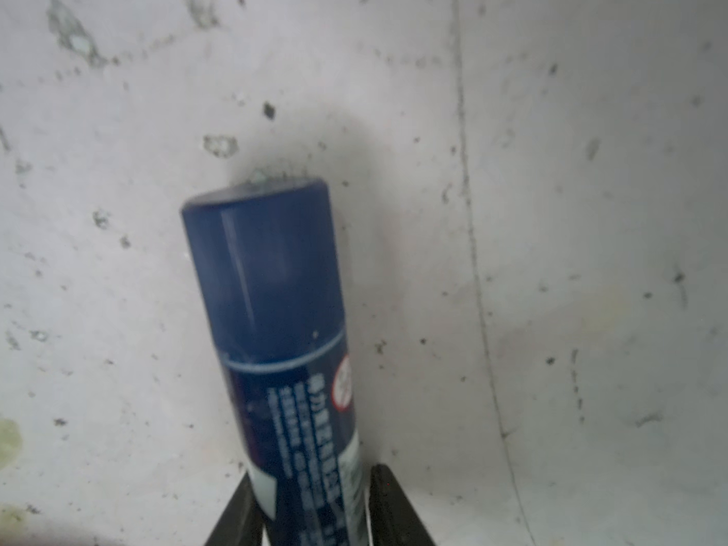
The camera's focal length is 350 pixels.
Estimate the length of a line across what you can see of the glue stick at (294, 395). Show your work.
Actual size ≈ 2.3 cm
Endpoints: (232, 405), (351, 387)
Apparent size = √((351 − 232)² + (405 − 387)²) = 120 px
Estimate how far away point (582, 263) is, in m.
0.075
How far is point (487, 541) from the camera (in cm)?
10.6
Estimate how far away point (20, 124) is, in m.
0.069
